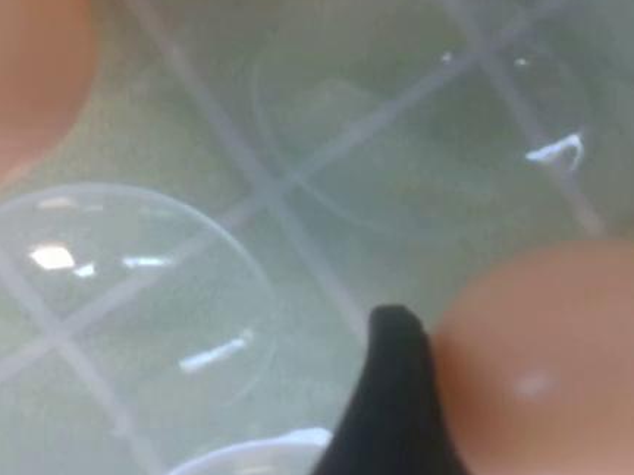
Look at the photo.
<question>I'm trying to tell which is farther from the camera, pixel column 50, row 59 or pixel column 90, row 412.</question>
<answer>Pixel column 90, row 412.</answer>
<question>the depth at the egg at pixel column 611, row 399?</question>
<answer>About 4.1 inches.</answer>
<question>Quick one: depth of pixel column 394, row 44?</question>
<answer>About 5.4 inches.</answer>
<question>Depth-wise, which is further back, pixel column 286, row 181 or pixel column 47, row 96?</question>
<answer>Pixel column 286, row 181.</answer>
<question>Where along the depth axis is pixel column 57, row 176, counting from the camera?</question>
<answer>About 5.4 inches.</answer>
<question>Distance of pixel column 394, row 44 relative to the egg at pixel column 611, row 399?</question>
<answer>About 2.5 inches.</answer>
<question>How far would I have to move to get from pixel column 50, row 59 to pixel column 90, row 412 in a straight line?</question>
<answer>About 2.4 inches.</answer>
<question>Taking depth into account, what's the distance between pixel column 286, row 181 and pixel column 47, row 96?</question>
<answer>About 1.6 inches.</answer>
